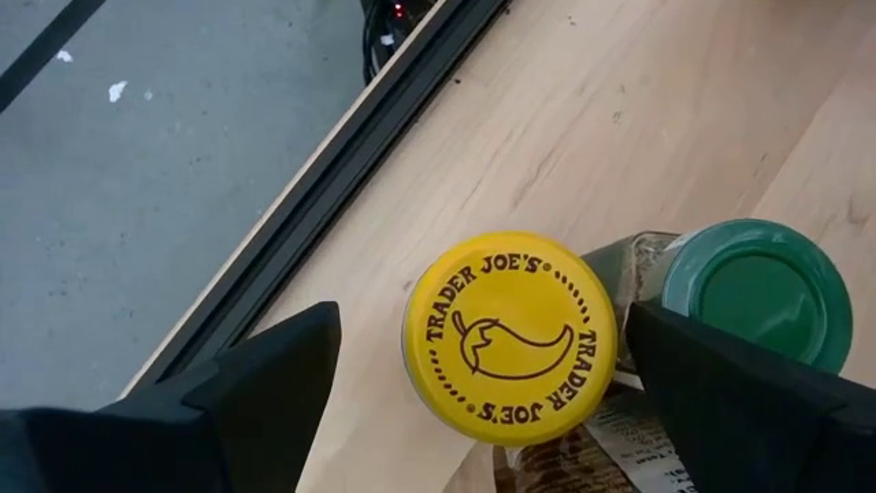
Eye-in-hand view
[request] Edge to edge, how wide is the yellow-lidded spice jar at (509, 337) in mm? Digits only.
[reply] 45
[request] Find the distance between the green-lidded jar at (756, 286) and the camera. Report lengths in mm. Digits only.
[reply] 96
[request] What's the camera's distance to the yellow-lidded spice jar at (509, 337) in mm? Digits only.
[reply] 93
